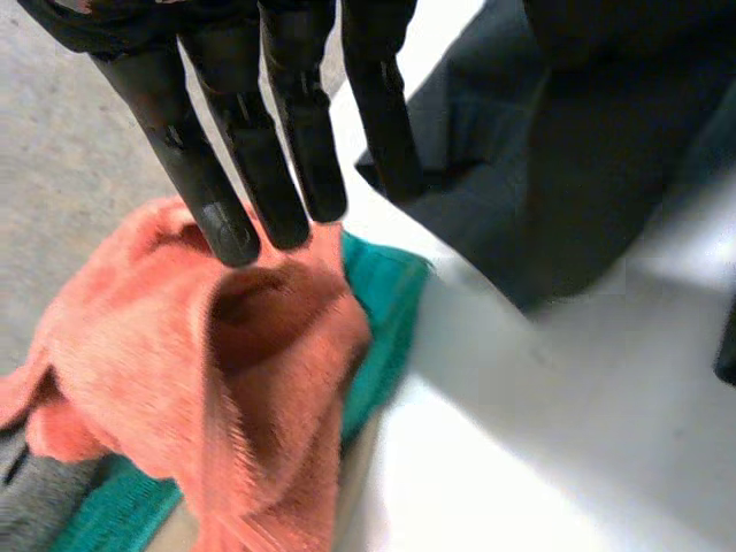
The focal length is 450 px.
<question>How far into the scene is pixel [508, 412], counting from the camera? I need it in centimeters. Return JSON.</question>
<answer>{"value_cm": 16.2}</answer>
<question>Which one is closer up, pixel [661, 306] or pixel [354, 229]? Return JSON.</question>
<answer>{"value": "pixel [661, 306]"}</answer>
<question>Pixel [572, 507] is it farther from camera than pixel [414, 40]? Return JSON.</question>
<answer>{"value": false}</answer>
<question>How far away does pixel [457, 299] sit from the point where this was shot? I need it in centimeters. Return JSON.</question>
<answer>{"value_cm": 21.1}</answer>
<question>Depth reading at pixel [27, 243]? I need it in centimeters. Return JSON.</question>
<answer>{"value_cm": 52.3}</answer>
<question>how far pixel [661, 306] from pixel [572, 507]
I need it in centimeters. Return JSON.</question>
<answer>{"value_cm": 6.9}</answer>
